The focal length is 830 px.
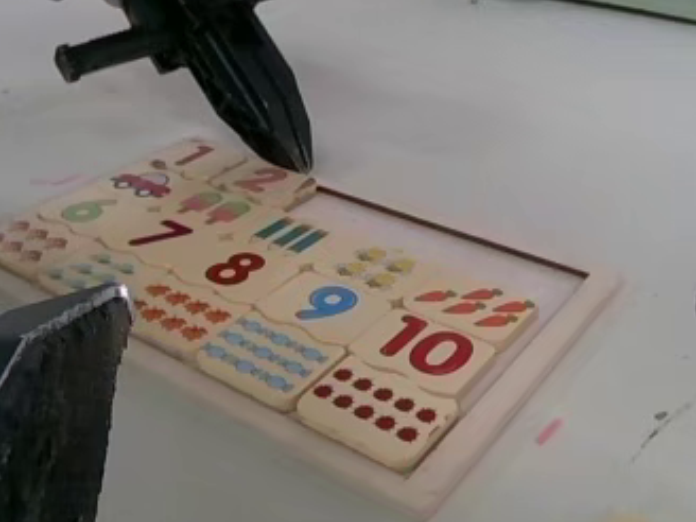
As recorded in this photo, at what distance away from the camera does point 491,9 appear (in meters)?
0.562

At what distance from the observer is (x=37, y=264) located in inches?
10.97

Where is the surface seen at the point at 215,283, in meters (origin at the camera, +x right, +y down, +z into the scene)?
(-0.043, 0.007, 0.267)

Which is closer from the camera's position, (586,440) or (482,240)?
(586,440)

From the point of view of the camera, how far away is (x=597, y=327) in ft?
0.835

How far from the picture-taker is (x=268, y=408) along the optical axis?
22.1cm

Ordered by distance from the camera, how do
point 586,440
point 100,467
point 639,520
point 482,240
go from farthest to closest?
point 482,240 > point 586,440 > point 639,520 > point 100,467

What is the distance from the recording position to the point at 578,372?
0.237 metres

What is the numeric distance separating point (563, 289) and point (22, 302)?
0.174 meters

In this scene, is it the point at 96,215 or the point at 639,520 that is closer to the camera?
the point at 639,520

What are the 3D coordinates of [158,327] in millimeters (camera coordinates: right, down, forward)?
(-57, 20, 247)

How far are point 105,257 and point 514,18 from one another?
364 millimetres

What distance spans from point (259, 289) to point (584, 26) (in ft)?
1.176

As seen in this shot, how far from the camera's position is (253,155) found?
1.153 feet

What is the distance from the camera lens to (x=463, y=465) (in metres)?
0.205

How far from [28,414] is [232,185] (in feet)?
0.844

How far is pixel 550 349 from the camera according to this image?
0.801 feet

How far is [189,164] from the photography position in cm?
34.1

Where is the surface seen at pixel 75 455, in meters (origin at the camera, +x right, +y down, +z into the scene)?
(-0.028, 0.020, 0.085)

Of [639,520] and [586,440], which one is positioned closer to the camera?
[639,520]

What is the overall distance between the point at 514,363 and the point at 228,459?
8.5 centimetres

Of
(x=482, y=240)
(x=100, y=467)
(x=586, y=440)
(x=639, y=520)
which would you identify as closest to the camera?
(x=100, y=467)

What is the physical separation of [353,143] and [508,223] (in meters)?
0.094
